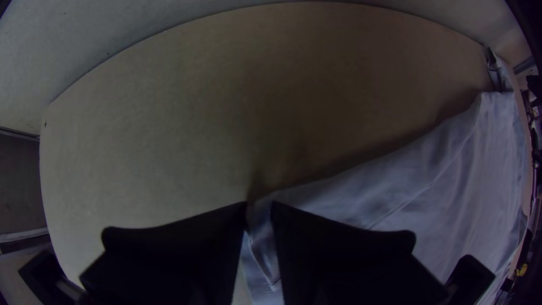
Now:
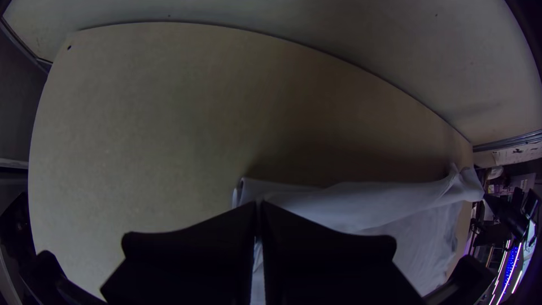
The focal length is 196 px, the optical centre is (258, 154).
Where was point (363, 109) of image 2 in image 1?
[375, 54]
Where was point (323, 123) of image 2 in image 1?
[314, 98]
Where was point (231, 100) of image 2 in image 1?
[172, 118]
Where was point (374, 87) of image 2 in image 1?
[379, 21]
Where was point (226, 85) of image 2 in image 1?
[164, 102]
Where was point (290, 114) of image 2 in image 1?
[256, 103]
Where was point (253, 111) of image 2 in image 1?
[203, 121]
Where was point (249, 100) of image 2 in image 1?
[194, 108]
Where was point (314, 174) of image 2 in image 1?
[319, 181]
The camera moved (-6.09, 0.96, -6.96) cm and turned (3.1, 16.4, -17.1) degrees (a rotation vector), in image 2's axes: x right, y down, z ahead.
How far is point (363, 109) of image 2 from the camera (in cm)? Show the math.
In image 1: (375, 54)
Lens distortion: too large to triangulate
Depth ≈ 22.9 cm
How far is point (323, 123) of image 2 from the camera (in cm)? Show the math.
In image 1: (314, 98)
Lens distortion: small
Without the rotation = (314, 98) rotated by (-3.1, -16.4, 17.1) degrees = (268, 121)
Shift in x = 268 − 323 = -55 px
Pixels from centre = 268 − 258 = 10 px
Depth = (focal length × move right − pixels from centre × move ahead) / shift = (196 × (-6.09) − 10 × (-6.96)) / (-55) = (-1193.64 − (-69.6)) / (-55) = -1124.04 / (-55) = 20.4 cm
